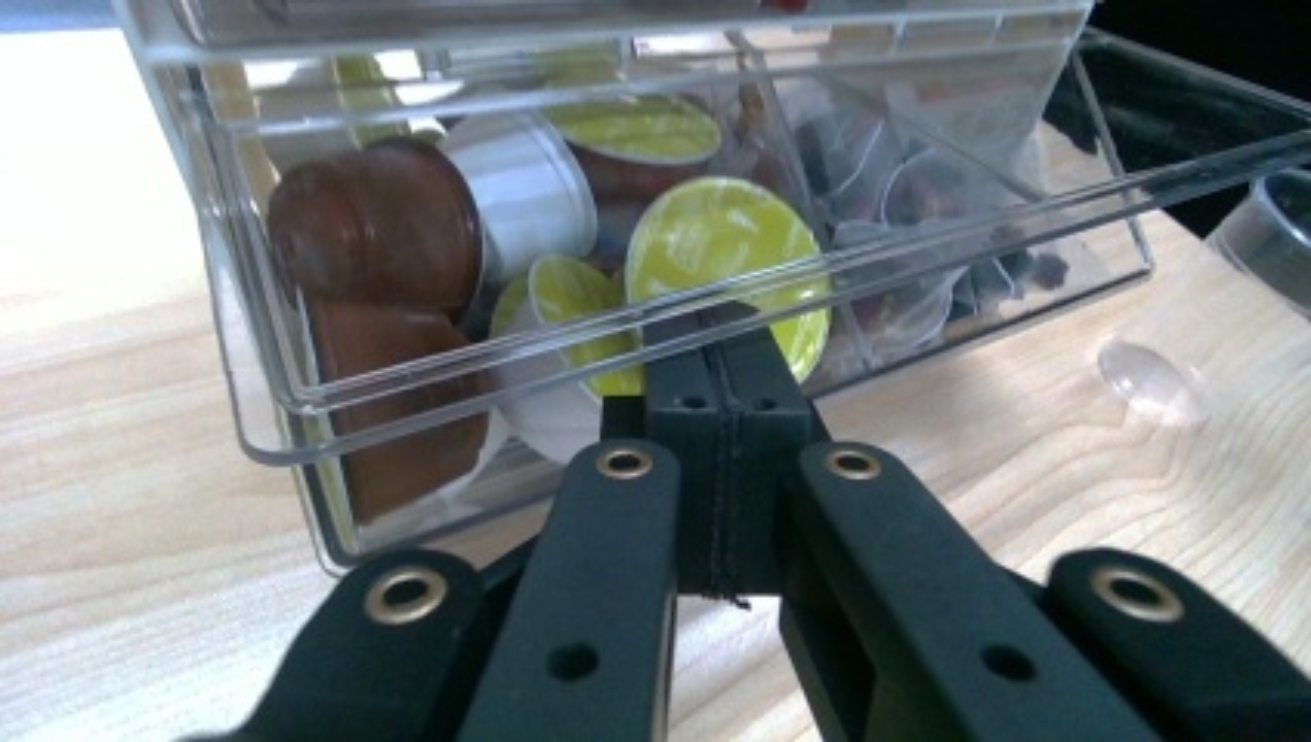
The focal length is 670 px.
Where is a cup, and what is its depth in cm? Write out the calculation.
Location: (508, 149)
Opposite edges: (477, 203), (580, 169)
Size in the image = sqrt((580 - 477)^2 + (203 - 169)^2) = 108 px
True size ≈ 2.7 cm
Depth = focal length * true size / size in the image = 670 * 2.7 / 108 = 16.8 cm
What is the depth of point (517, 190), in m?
0.167
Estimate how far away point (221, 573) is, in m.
0.180
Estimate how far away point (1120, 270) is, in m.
0.224
